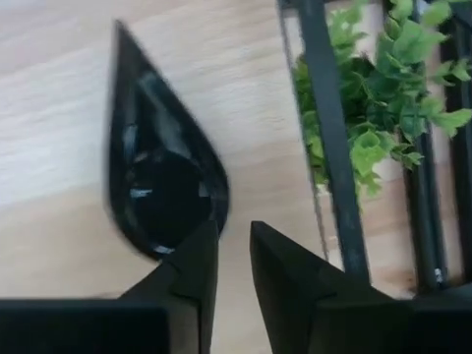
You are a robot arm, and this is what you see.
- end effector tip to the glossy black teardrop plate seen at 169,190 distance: 4.7 cm
